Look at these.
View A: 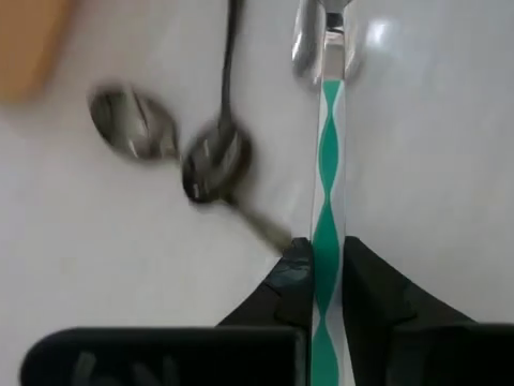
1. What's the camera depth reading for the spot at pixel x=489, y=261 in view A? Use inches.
It's about 6.0 in away.
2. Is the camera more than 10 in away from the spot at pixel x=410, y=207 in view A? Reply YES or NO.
NO
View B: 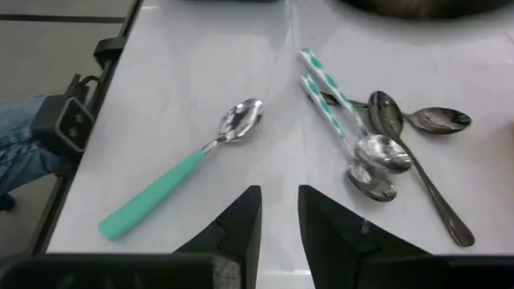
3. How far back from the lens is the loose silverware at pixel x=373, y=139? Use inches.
Somewhere near 11.1 in.
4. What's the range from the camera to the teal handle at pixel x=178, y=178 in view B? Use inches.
Close to 10.0 in.
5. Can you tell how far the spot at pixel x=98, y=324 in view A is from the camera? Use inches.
Approximately 8.4 in.
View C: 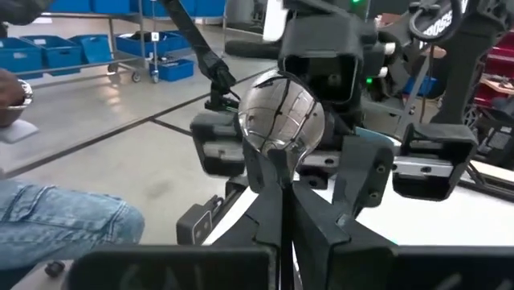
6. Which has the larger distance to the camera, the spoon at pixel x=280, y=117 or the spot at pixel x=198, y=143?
The spot at pixel x=198, y=143 sits farther back.
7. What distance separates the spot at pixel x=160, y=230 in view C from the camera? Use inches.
53.8 in.
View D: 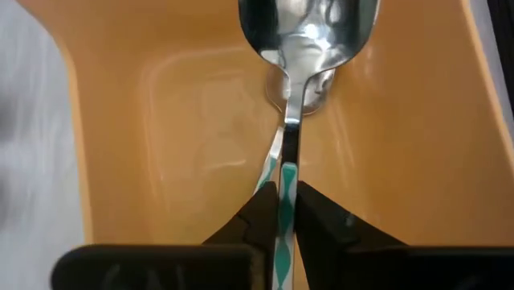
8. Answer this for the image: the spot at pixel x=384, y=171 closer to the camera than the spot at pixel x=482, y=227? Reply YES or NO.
NO
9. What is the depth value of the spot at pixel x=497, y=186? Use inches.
It's roughly 3.2 in from the lens.
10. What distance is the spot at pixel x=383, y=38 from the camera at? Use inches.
Depth: 4.8 in.
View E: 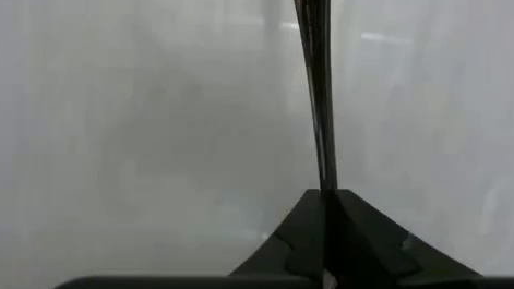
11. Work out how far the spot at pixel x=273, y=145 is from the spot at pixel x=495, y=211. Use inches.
Roughly 3.9 in.
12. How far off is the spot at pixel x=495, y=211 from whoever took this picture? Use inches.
Roughly 5.5 in from the viewpoint.
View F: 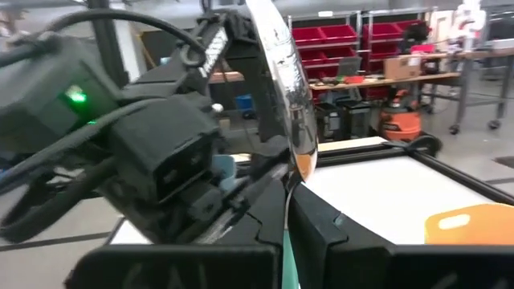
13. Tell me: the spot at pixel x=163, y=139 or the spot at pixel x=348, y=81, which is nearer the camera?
The spot at pixel x=163, y=139 is in front.
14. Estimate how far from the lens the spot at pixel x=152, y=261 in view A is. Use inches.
8.1 in.
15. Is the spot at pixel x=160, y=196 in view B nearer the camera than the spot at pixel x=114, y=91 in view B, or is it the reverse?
The nearer one is the spot at pixel x=160, y=196 in view B.
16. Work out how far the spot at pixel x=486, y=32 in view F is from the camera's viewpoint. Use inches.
Looks like 125.4 in.
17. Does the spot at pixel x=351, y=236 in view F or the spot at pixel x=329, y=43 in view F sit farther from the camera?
The spot at pixel x=329, y=43 in view F, it's more distant.
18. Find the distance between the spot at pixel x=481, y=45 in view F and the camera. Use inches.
The depth is 125.7 in.
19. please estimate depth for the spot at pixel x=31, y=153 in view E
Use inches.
About 4.9 in.
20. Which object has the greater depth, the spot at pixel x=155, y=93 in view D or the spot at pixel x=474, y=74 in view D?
Farther: the spot at pixel x=155, y=93 in view D
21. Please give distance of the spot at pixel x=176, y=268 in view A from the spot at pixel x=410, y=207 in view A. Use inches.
Around 5.2 in, point to point.
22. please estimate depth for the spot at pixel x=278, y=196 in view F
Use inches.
Approximately 3.5 in.
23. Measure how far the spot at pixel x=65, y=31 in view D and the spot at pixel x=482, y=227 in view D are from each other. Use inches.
approx 6.4 in
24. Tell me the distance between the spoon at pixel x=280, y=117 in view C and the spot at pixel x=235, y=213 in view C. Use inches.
Looks like 13.2 in.
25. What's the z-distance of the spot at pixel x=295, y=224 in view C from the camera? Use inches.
Around 3.4 in.
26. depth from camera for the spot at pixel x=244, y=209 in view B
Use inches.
The camera is 3.2 in from the spot at pixel x=244, y=209 in view B.
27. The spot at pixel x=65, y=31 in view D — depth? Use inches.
It's 3.7 in away.
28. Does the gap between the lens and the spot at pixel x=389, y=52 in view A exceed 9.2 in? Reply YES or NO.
NO
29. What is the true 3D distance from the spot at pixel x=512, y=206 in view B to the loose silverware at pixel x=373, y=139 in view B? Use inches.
Around 5.4 in, point to point.
